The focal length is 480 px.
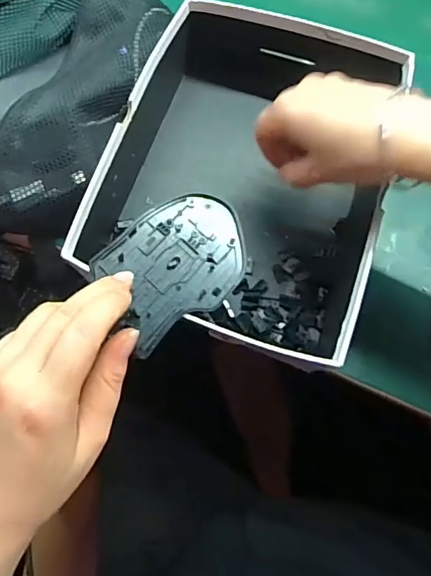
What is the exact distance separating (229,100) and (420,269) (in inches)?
8.68

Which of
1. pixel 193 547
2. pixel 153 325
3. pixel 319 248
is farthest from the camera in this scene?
pixel 193 547

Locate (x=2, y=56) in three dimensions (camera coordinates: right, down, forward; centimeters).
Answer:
(-19.9, -21.2, 39.4)

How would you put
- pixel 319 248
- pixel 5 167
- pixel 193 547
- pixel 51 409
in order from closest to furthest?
pixel 51 409 → pixel 5 167 → pixel 319 248 → pixel 193 547

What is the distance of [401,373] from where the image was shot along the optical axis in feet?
1.394

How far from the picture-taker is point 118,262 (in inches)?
12.50

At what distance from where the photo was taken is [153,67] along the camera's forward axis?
353mm

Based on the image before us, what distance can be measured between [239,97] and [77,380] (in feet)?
1.025

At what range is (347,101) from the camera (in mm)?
283

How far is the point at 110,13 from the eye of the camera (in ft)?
1.290

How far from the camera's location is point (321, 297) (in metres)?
0.396

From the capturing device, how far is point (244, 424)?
722 mm

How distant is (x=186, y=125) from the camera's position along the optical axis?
1.443 ft

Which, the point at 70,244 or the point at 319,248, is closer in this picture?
the point at 70,244

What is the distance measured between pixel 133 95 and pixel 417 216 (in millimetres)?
255

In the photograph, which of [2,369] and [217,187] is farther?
[217,187]

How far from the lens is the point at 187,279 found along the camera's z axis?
1.042 feet

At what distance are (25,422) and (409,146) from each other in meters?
0.238

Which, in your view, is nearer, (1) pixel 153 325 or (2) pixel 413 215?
(1) pixel 153 325

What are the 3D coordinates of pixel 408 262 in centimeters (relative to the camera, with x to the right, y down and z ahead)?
(15.4, -2.6, 41.9)

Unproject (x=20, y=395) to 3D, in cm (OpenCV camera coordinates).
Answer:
(-9.5, 4.9, 24.5)

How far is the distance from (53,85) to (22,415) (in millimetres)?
267
